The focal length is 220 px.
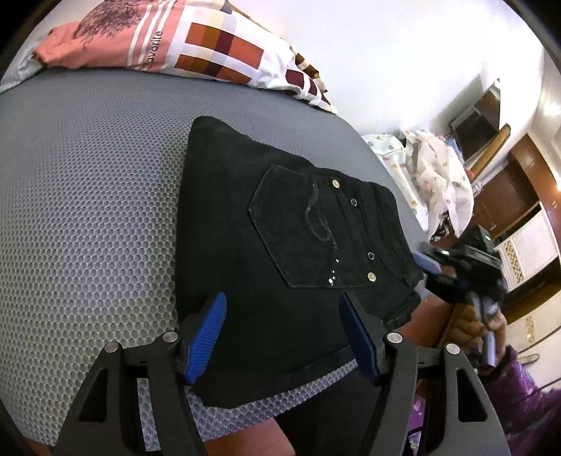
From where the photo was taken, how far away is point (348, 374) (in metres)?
0.184

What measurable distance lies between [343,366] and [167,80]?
48.7cm

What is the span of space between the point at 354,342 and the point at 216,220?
123 mm

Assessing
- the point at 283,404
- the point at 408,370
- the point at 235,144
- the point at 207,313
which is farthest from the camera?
the point at 235,144

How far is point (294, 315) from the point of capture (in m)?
0.158

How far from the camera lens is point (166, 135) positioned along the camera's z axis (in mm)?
204

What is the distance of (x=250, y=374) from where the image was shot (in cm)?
12.5

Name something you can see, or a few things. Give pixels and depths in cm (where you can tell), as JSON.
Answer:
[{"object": "grey honeycomb mattress", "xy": [87, 210]}, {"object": "black pants", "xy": [280, 239], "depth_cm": 18.1}]

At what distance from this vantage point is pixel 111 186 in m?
0.143

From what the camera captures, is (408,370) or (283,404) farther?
(283,404)

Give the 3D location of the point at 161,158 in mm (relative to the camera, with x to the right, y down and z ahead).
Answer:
(-124, -81, 188)

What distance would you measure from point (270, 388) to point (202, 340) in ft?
0.271

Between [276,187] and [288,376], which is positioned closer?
[288,376]

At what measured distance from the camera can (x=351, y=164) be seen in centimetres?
43.1

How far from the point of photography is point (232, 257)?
0.152m

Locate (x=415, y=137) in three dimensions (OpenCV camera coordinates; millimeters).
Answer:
(689, -511, 865)

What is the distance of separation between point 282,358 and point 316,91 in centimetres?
61.1

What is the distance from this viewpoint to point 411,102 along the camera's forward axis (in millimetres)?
767
